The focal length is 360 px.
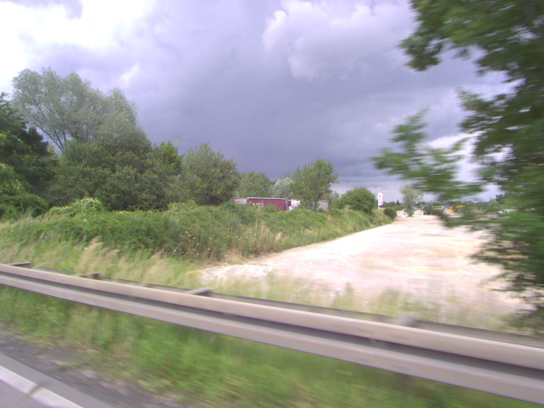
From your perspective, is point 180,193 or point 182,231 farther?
point 180,193

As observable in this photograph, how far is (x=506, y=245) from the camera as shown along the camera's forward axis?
3.98m

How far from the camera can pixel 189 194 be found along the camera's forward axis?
130 feet

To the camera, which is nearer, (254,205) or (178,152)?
(254,205)

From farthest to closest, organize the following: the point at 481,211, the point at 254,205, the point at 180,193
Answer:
the point at 254,205 → the point at 180,193 → the point at 481,211

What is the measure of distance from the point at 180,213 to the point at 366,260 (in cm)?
1300

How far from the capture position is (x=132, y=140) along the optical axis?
31230 millimetres

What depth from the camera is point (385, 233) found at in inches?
1978

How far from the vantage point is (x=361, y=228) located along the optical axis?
2318 inches

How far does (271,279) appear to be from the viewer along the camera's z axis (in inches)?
694

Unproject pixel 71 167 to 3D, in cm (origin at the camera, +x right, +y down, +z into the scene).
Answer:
(-1575, -275, 2770)

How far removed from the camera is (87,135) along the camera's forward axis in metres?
33.7

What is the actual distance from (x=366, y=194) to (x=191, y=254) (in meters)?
56.2

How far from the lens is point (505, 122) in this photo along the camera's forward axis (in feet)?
16.9

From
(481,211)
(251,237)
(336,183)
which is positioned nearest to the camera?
(481,211)

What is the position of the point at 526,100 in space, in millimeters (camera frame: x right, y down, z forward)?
(2946, -1152, 4205)

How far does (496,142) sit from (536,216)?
257 cm

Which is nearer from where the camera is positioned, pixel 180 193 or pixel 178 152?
pixel 180 193

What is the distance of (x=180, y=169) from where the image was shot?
149ft

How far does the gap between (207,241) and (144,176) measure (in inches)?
463

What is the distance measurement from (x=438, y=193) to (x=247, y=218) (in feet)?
90.5

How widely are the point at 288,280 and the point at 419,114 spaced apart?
45.2 feet

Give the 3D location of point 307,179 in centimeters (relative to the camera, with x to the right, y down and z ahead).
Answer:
(499, -334, 5078)
